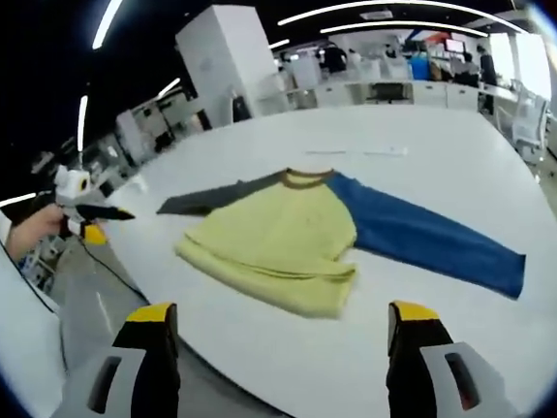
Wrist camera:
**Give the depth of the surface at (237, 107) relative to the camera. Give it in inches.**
105.1 inches

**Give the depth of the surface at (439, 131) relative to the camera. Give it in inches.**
19.9 inches

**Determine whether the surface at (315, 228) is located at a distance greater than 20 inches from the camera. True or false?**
False

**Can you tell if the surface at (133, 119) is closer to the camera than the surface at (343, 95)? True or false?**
False

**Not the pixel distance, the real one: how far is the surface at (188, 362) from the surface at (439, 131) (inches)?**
34.8 inches

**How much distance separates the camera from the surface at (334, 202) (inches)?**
15.2 inches

